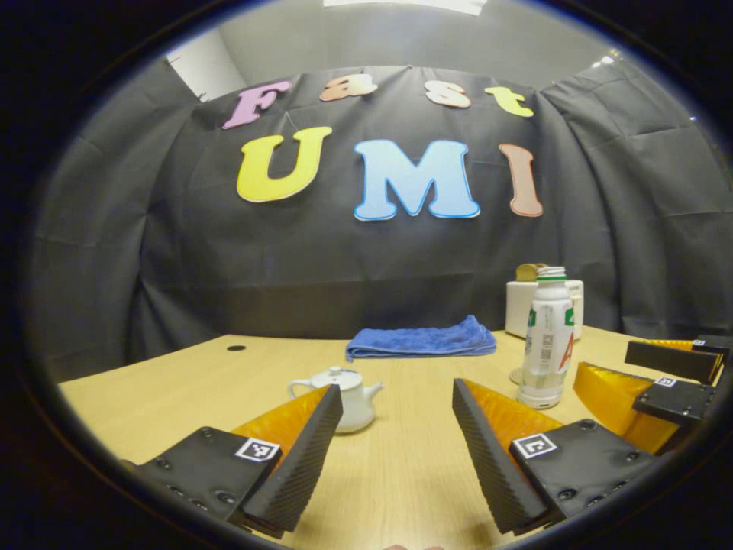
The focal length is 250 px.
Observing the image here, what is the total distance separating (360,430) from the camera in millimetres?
247

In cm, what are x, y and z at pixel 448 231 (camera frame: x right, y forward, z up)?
(23.9, 67.9, 14.9)

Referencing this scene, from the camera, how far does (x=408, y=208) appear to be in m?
0.688

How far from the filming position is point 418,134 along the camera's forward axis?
0.709 meters

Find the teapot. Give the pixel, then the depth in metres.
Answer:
[347, 397], 0.245 metres

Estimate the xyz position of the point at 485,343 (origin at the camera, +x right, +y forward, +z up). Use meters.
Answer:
(0.278, 0.503, -0.183)

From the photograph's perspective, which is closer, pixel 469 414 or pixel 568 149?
pixel 469 414

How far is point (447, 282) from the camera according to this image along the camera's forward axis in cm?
67.6

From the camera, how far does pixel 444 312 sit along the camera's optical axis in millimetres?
682

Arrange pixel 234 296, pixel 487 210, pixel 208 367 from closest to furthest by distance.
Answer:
pixel 208 367
pixel 487 210
pixel 234 296

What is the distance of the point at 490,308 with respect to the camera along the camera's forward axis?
0.668 m

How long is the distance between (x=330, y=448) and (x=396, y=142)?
35.30 inches

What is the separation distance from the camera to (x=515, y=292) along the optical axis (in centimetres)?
57.6

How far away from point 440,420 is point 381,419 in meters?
0.078

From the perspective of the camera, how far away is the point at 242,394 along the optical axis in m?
0.340

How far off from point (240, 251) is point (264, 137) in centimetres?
51.7

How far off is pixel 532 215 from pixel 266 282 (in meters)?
0.909

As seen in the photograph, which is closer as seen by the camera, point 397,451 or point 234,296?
point 397,451
